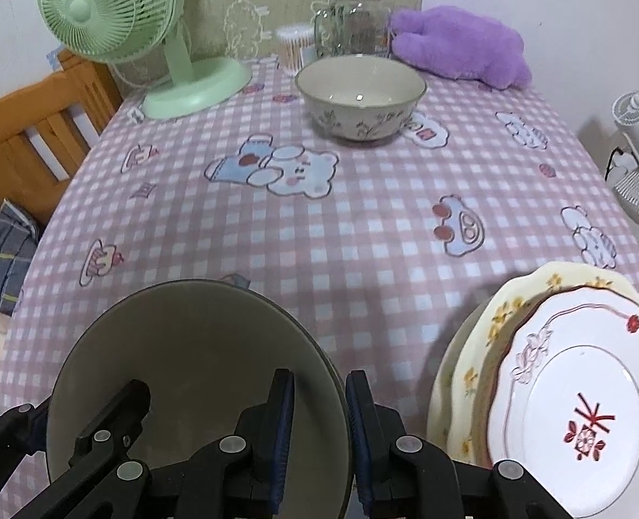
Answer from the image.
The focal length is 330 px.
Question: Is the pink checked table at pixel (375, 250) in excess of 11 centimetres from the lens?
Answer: yes

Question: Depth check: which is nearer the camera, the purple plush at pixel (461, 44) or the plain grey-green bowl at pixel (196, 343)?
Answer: the plain grey-green bowl

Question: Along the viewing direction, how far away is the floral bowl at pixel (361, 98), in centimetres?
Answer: 33.9 centimetres

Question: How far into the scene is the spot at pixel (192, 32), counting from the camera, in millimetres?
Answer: 447 millimetres

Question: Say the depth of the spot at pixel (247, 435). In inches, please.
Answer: 3.2 inches

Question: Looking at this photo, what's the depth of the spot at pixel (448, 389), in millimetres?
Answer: 166 millimetres

